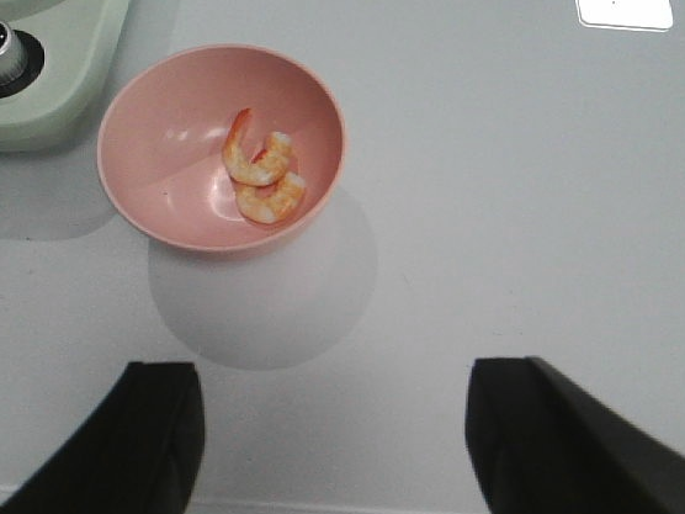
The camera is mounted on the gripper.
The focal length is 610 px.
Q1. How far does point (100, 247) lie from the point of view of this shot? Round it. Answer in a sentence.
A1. The estimated depth of point (100, 247) from the camera is 36 cm.

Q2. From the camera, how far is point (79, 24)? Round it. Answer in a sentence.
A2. From the look of it, point (79, 24) is 35 cm from the camera.

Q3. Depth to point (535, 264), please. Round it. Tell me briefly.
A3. The distance from the camera to point (535, 264) is 37 cm.

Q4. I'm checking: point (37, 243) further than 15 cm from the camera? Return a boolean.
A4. true

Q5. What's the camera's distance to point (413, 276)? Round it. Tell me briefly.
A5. The distance from the camera to point (413, 276) is 37 cm.

